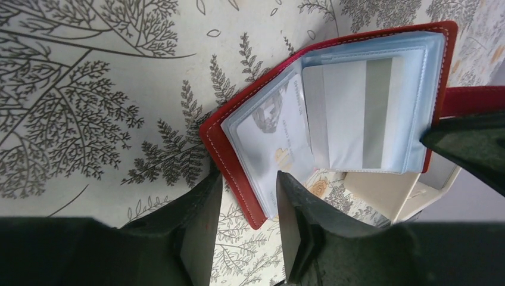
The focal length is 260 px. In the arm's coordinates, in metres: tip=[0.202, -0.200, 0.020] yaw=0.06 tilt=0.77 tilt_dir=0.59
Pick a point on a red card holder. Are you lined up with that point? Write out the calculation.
Red card holder: pixel (214, 139)
Where the gripper would land if it went straight down: (245, 174)
Error right in the image ≈ -0.016 m
Error up in the image ≈ 0.027 m
Image right, in the arm's axes = (cos(yaw), sin(yaw)) = (cos(0.06), sin(0.06)) = (0.998, 0.060)
Image up, in the arm's axes = (-sin(yaw), cos(yaw)) = (-0.060, 0.998)
Move = error right × image right + error up × image up = -0.016 × (0.998, 0.060) + 0.027 × (-0.060, 0.998) = (-0.018, 0.026) m
Goal = tip + move = (0.202, -0.200) + (-0.018, 0.026) = (0.184, -0.174) m
Length of the move = √((-0.018)² + 0.026²) = 0.032 m
Lined up (within 0.02 m)? 0.032 ≥ 0.02, so no
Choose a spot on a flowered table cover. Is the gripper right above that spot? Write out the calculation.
Flowered table cover: pixel (121, 68)
Where the gripper would land if it went straight down: (245, 174)
Error right in the image ≈ -0.051 m
Error up in the image ≈ 0.067 m
Image right, in the arm's axes = (cos(yaw), sin(yaw)) = (cos(0.06), sin(0.06)) = (0.998, 0.060)
Image up, in the arm's axes = (-sin(yaw), cos(yaw)) = (-0.060, 0.998)
Move = error right × image right + error up × image up = -0.051 × (0.998, 0.060) + 0.067 × (-0.060, 0.998) = (-0.055, 0.064) m
Goal = tip + move = (0.202, -0.200) + (-0.055, 0.064) = (0.147, -0.136) m
Length of the move = √((-0.055)² + 0.064²) = 0.084 m
Lined up (within 0.02 m)? 0.084 ≥ 0.02, so no
